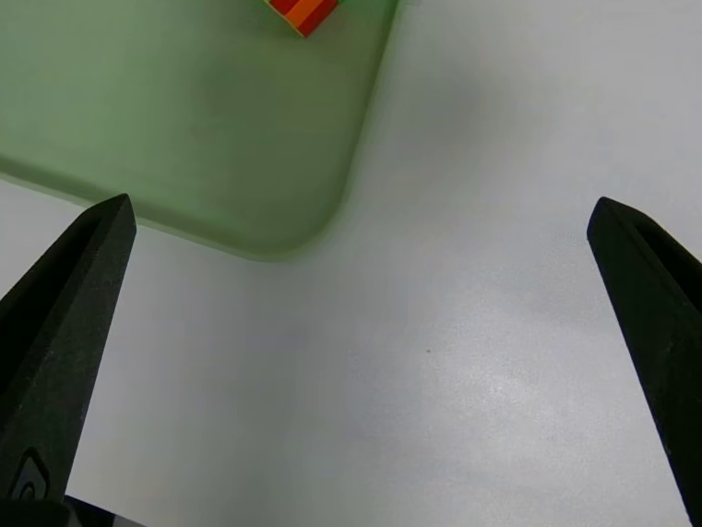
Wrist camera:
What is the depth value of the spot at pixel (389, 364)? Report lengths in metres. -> ~0.251 m
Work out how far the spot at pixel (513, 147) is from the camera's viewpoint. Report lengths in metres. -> ~0.231 m
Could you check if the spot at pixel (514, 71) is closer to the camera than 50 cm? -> yes
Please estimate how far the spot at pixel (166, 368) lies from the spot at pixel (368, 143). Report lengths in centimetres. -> ~13.2 cm
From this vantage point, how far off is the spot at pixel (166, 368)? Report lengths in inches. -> ~10.3 in
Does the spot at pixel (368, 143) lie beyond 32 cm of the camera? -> no
